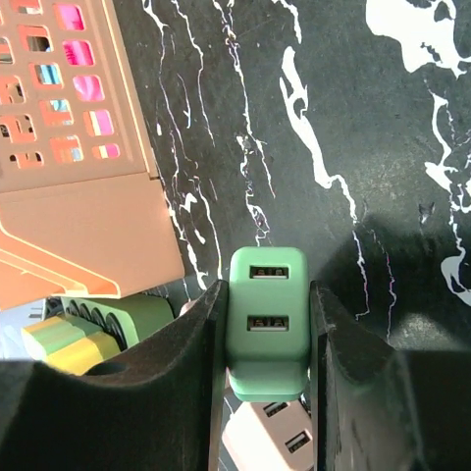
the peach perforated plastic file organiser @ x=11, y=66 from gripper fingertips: 0.191 metres
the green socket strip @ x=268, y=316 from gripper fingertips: 0.018 metres
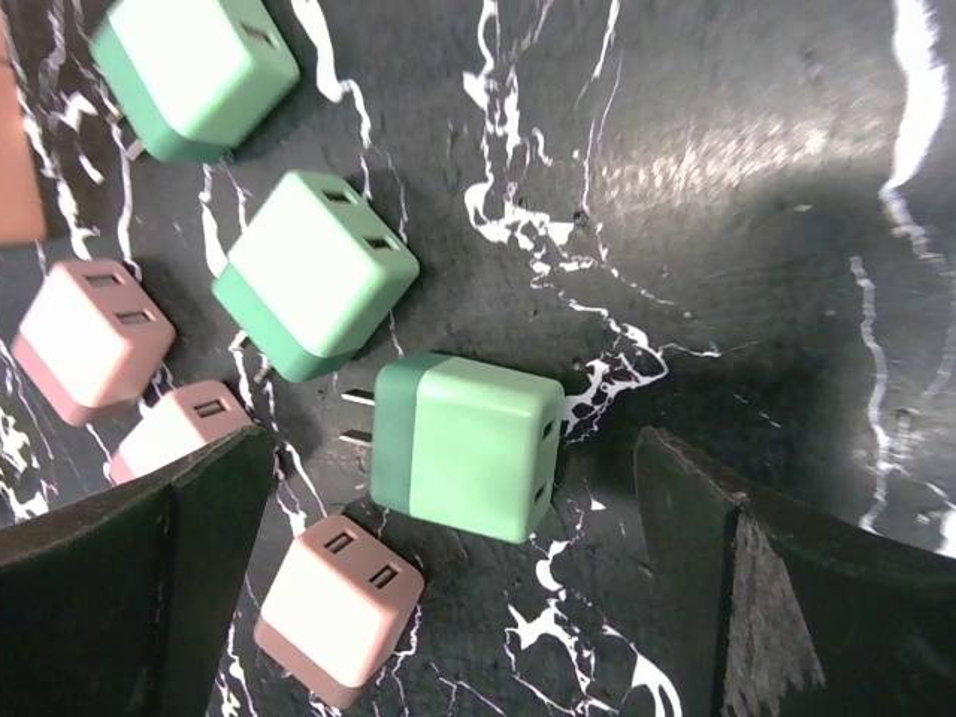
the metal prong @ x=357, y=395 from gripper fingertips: 0.062 metres
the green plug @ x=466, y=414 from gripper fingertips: 0.012 metres
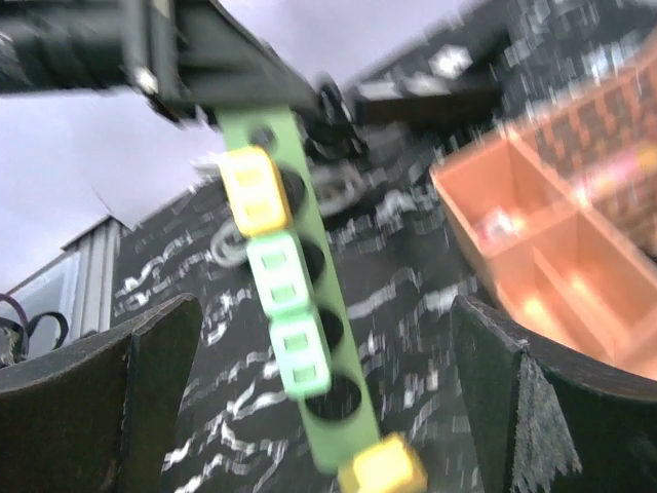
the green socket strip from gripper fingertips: 0.154 metres
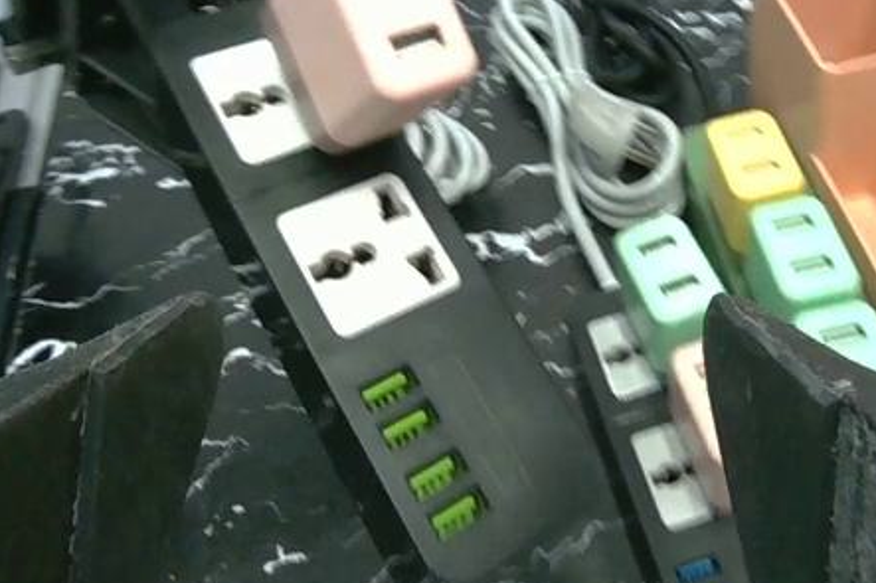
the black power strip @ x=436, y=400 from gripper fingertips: 0.047 metres
